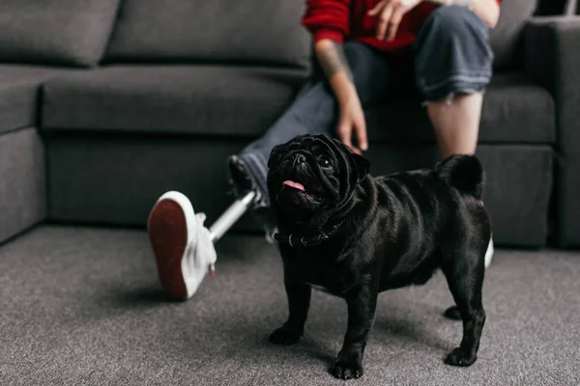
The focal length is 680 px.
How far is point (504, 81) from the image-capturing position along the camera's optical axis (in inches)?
70.4

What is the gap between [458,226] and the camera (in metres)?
1.16

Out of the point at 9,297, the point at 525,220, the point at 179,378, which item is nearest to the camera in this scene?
the point at 179,378

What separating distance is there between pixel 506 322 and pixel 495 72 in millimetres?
923

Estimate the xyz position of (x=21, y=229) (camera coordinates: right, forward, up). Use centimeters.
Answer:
(-70, 179, -9)

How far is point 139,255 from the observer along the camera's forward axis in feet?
5.59

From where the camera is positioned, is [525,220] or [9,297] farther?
[525,220]

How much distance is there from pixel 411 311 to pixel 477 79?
20.5 inches

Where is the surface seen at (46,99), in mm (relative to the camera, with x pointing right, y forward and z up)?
(-644, 1810, 247)

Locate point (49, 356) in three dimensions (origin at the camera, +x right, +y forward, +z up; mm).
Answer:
(-412, 1172, -281)

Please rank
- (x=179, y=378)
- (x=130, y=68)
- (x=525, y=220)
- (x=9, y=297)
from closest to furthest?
(x=179, y=378) → (x=9, y=297) → (x=525, y=220) → (x=130, y=68)

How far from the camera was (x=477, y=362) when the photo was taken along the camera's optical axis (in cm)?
116

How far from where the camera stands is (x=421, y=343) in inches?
49.1

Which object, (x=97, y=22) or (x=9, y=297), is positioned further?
(x=97, y=22)

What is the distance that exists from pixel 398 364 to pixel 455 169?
13.9 inches

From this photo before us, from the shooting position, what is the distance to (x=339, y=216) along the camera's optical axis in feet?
3.56

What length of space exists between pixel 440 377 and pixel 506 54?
3.89 feet

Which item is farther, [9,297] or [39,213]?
[39,213]

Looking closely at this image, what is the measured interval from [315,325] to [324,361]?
0.15m

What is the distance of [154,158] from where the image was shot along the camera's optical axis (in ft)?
5.97

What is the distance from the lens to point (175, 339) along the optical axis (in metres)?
1.26

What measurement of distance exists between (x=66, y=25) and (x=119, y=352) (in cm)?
135

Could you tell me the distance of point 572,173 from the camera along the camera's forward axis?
1654 millimetres
